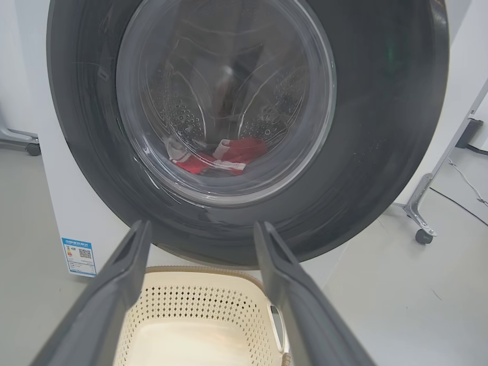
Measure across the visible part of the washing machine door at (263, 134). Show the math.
Actual size ~ 47.2 cm
Edge pixels: (63, 134), (433, 134)
Size in the image = 433 - 63 = 370 px
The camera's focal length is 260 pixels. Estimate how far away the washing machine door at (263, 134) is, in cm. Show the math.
Distance = focal length * actual size / size in the image = 260 * 47.2 / 370 = 33.2 cm
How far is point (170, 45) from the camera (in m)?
0.375
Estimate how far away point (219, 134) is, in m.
0.471
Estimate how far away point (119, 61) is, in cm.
36.9
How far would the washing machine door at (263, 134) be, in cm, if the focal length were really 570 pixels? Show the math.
Distance = focal length * actual size / size in the image = 570 * 47.2 / 370 = 72.7 cm
